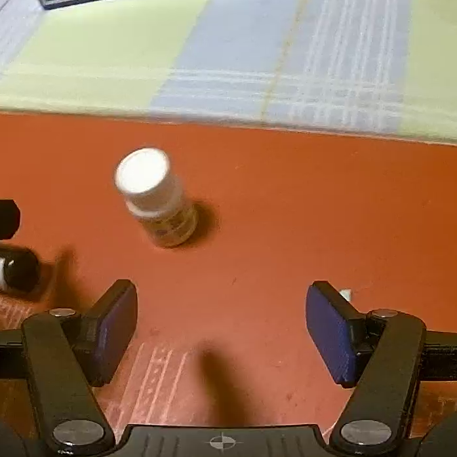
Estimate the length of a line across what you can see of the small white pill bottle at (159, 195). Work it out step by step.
Actual size ≈ 2.6 cm
Edges: (130, 212), (181, 184)
Size in the image = √((181 - 130)² + (212 - 184)²) = 58 px
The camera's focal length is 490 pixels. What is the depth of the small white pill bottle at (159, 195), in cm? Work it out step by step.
Depth = focal length · actual size / size in the image = 490 · 2.6 / 58 = 22.0 cm
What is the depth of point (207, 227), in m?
0.24
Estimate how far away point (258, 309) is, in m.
0.21
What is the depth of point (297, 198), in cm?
24.0
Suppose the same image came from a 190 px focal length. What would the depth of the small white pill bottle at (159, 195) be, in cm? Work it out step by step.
Depth = focal length · actual size / size in the image = 190 · 2.6 / 58 = 8.5 cm
